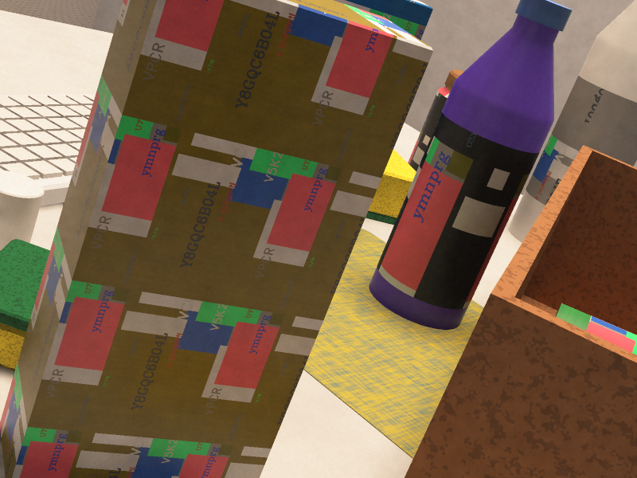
Q1. How much is the distance from the bottle at (472, 173) to the point at (572, 401) in centimeters? Number only.
A1. 26.5

Q2. Say which is more distant from the camera: the bottle at (472, 173) or the point at (87, 340).
A2. bottle at (472, 173)

Q3. Is the point at (556, 308) located more distant from the camera compared to the point at (535, 25)? (yes/no)
A3. yes

Q4. For this image, determine the depth of the point at (304, 244). Report lengths in centimeters. Number only.
A4. 32.5

Q5. Along the viewing direction, how far away is the point at (540, 10) in centimeters? Number only.
A5. 55.0

Q6. distance from camera to the point at (376, 231) in centimeters? Number only.
A6. 74.0

Q7. Is the point at (572, 401) more distant from the camera than 20 cm? (yes/no)
A7. yes

